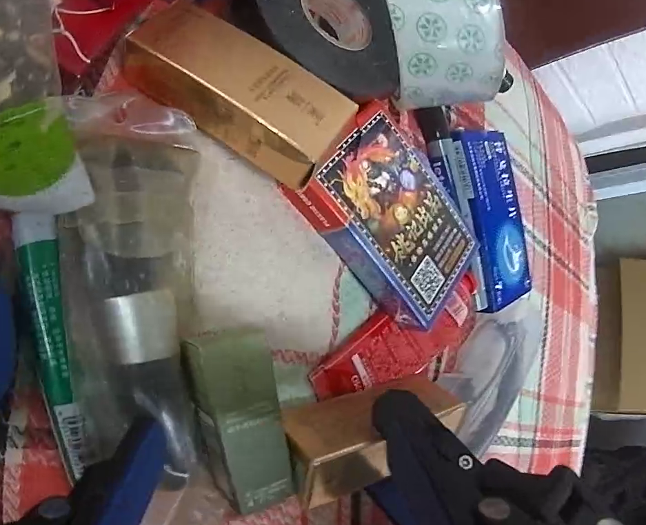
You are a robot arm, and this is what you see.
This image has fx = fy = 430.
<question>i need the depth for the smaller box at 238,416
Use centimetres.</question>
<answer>11.4cm</answer>
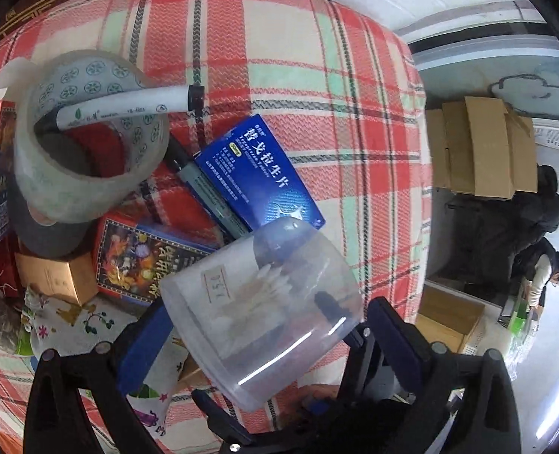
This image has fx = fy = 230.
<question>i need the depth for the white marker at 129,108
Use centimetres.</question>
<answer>8.9cm</answer>
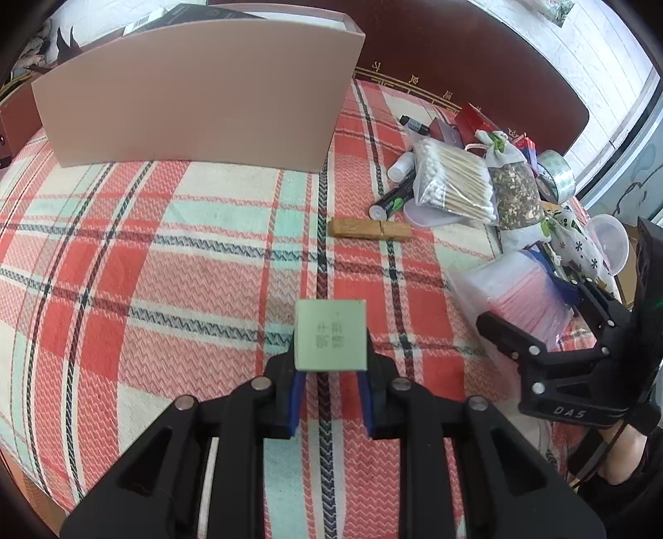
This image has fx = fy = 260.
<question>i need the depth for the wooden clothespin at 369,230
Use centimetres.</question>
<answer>16.6cm</answer>
